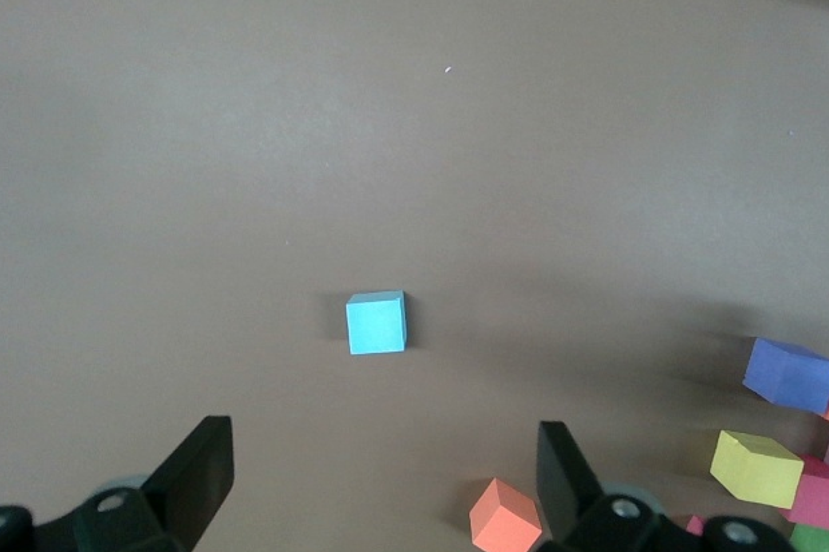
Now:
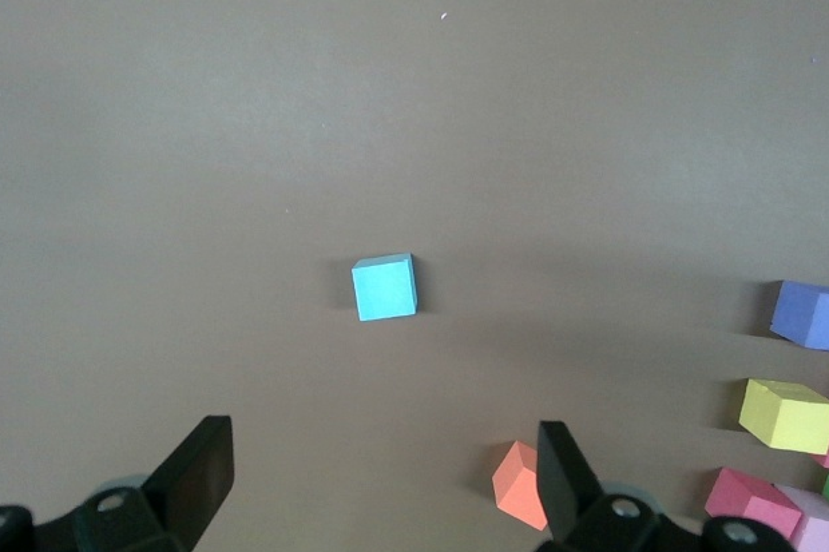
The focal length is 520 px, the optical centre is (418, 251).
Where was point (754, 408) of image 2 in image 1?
[725, 459]
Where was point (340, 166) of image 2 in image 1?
[341, 204]
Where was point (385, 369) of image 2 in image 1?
[372, 401]
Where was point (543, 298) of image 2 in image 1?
[528, 341]
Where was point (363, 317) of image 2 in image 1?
[353, 350]
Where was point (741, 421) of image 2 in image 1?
[712, 471]
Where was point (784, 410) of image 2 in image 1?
[752, 464]
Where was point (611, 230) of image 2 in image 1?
[596, 280]
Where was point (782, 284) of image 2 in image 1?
[756, 340]
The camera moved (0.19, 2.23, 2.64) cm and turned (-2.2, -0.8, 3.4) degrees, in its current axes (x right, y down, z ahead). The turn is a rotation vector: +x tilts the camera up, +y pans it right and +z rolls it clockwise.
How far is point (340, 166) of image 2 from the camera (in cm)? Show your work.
Match in image 1: (341, 204)
Lens distortion: small
With the camera's turn undone = (341, 204) rotated by (2.2, 0.8, -3.4) degrees = (345, 188)
Shift in y = 188 − 166 = 22 px
Pixels from centre = 188 − 251 = -63 px
Depth = (focal length × move down − pixels from centre × move ahead) ÷ shift = (520 × 2.23 − (-63) × 2.64) ÷ 22 = (1159.6 − (-166.32)) ÷ 22 = 1325.92 ÷ 22 = 60.3 cm
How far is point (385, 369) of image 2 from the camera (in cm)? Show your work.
Match in image 1: (372, 401)
Lens distortion: small
With the camera's turn undone = (372, 401) rotated by (2.2, 0.8, -3.4) degrees = (388, 382)
Shift in y = 382 − 369 = 13 px
Pixels from centre = 382 − 251 = 131 px
Depth = (focal length × move down − pixels from centre × move ahead) ÷ shift = (520 × 2.23 − 131 × 2.64) ÷ 13 = (1159.6 − 345.84) ÷ 13 = 813.76 ÷ 13 = 62.6 cm
